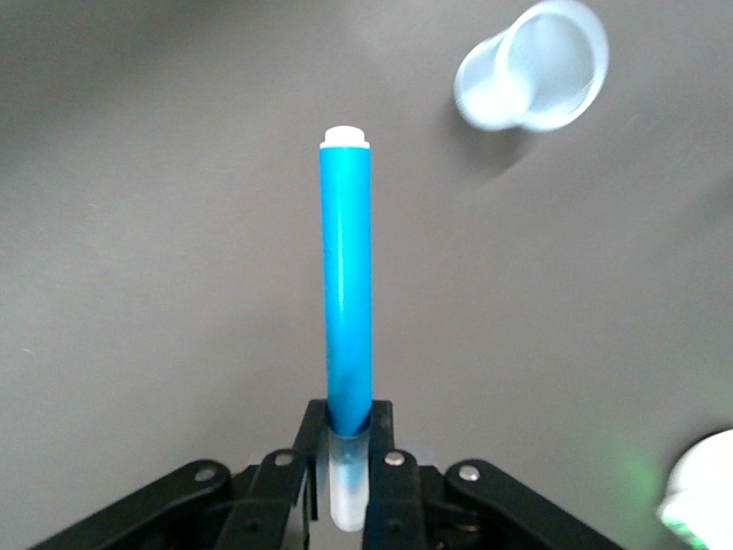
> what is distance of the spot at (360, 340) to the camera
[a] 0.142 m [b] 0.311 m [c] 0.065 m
[a] 0.142 m
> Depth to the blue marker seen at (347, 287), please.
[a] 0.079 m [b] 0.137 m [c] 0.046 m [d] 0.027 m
[b] 0.137 m
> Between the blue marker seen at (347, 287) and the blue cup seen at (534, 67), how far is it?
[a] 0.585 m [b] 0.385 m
[b] 0.385 m
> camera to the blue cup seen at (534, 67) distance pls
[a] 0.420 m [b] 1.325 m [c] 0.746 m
[a] 0.420 m
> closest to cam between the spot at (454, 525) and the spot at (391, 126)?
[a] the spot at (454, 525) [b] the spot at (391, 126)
[a] the spot at (454, 525)
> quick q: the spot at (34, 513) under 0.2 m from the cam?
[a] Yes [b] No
[b] No
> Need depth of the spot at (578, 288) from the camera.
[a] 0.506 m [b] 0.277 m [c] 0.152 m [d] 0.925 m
[a] 0.506 m
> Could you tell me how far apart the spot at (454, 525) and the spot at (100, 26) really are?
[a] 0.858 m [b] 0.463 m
[b] 0.463 m
